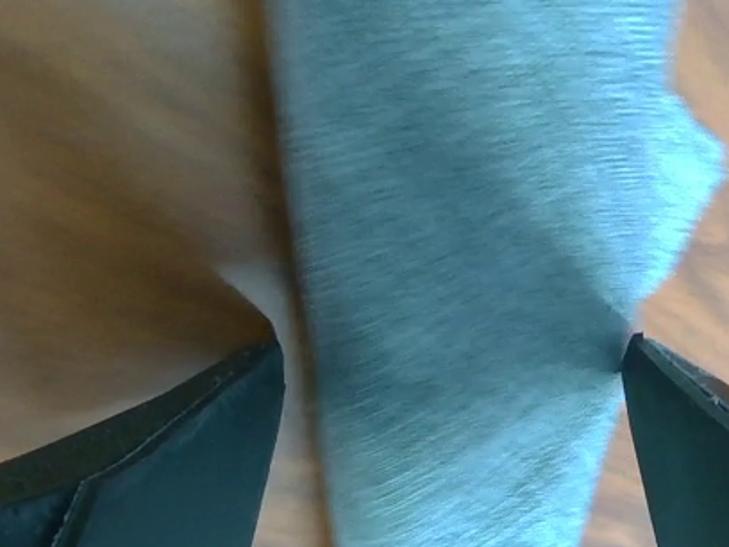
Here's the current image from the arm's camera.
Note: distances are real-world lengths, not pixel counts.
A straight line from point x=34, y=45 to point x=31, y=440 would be 3 inches long.
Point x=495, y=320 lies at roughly 6 inches from the camera.
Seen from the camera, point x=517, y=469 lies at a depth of 7 inches.
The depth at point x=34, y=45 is 4 inches.
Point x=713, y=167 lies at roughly 7 inches from the camera.
